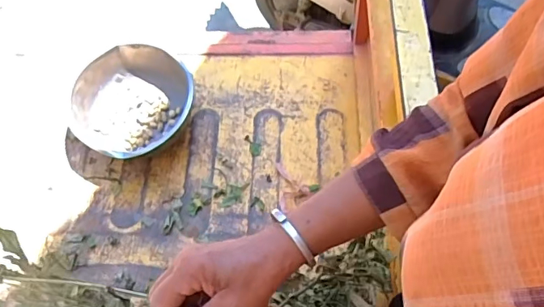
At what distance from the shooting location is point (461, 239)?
25.2 centimetres

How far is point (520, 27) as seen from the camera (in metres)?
0.31

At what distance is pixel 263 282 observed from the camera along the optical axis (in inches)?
13.74

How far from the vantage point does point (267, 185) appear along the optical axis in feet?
2.82

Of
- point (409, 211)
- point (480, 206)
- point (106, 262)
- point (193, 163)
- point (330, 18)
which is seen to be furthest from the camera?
point (330, 18)

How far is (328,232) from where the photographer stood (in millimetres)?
367

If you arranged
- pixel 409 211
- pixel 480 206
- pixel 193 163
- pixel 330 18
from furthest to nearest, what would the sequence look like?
pixel 330 18 → pixel 193 163 → pixel 409 211 → pixel 480 206

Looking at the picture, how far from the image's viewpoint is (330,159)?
0.87 m

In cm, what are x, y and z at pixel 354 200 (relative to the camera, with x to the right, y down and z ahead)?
(6.7, 3.8, 36.9)

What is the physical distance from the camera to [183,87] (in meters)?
0.91

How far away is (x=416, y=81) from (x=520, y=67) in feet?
0.69

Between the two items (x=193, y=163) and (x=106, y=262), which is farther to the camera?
(x=193, y=163)

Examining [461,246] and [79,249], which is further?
[79,249]

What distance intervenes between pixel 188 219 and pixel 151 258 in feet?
0.30

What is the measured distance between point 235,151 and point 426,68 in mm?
482

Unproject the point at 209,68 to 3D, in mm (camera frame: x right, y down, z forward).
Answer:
(-134, -181, 1006)

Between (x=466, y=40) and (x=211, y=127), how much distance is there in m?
0.82

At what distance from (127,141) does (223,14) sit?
47.04 inches

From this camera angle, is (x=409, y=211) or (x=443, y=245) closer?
(x=443, y=245)

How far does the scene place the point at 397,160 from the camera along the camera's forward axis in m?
0.36

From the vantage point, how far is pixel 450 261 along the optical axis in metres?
0.25

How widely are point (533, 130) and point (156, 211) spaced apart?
707mm

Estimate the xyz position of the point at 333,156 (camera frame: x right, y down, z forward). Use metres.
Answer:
(0.116, 0.006, 0.876)
